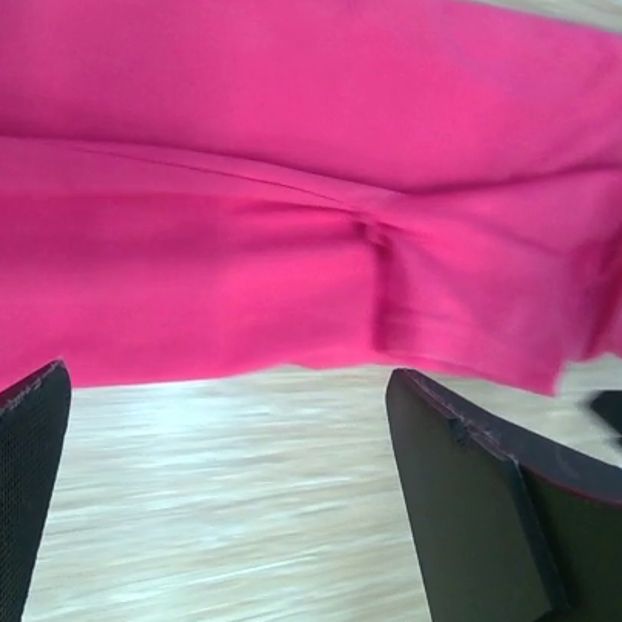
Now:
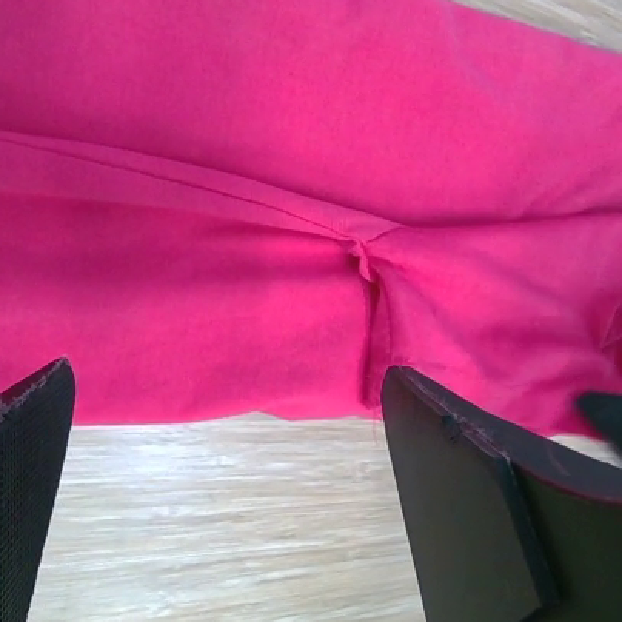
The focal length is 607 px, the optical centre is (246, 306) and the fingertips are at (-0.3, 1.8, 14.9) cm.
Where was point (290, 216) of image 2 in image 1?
[300, 192]
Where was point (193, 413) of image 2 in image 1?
[226, 369]
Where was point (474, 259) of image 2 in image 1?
[470, 219]
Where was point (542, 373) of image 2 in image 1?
[533, 317]
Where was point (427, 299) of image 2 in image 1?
[429, 257]
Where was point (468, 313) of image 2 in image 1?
[467, 267]
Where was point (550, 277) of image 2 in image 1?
[538, 231]
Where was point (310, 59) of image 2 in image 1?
[313, 55]
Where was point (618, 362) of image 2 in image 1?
[601, 303]
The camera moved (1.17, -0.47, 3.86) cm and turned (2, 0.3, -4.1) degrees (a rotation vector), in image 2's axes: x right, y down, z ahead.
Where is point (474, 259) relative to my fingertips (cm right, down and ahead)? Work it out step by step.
In image 1: (470, 219)
Lens distortion: small
Corrected for the turn = (470, 219) rotated by (-2, -0.3, 4.1) degrees = (470, 257)
Parallax in x = 470 − 474 = -4 px, too small to triangulate
Estimated depth ≈ 27.2 cm
Right of the camera = (x − centre x) × depth ÷ focal length = (474 − 246) × 27.2 ÷ 607 = 10.2 cm
Down from the camera = (y − centre y) × depth ÷ focal length = (259 − 306) × 27.2 ÷ 607 = -2.1 cm
From the fingertips = (right, down, depth) − fingertips = (10.2, -2.1, 27.2) − (-0.3, 1.8, 14.9) = (10.5, -3.9, 12.3) cm
Between the fingers? no
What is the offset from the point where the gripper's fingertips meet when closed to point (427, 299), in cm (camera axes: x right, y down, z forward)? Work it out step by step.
In image 1: (429, 257)
Lens distortion: small
Corrected for the turn = (429, 257) rotated by (-2, -0.3, 4.1) degrees = (427, 291)
Parallax in y = 291 − 299 = -8 px, too small to triangulate
Estimated depth ≈ 26.2 cm
Right of the camera = (x − centre x) × depth ÷ focal length = (427 − 246) × 26.2 ÷ 607 = 7.8 cm
Down from the camera = (y − centre y) × depth ÷ focal length = (299 − 306) × 26.2 ÷ 607 = -0.3 cm
From the fingertips = (right, down, depth) − fingertips = (7.8, -0.3, 26.2) − (-0.3, 1.8, 14.9) = (8.1, -2.1, 11.3) cm
Between the fingers? no
